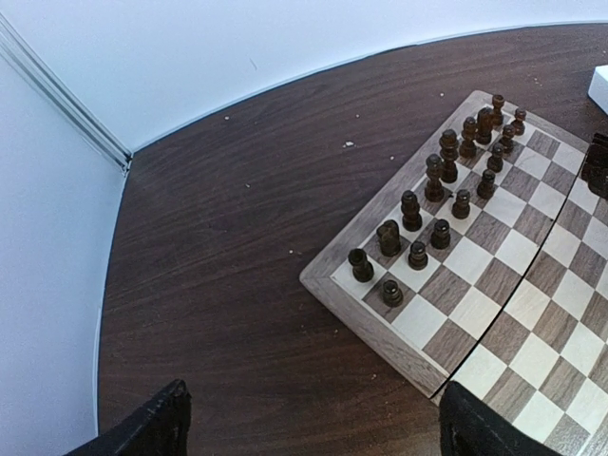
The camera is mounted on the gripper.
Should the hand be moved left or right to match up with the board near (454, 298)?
Right, I think.
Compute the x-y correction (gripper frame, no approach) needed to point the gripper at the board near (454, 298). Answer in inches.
Move 4.0 in to the right and 1.7 in down.
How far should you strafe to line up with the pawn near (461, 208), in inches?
Something like 4.6 in to the right.
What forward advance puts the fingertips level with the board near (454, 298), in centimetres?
About 11.7 cm, forward only.
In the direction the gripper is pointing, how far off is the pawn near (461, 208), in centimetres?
About 16.3 cm.
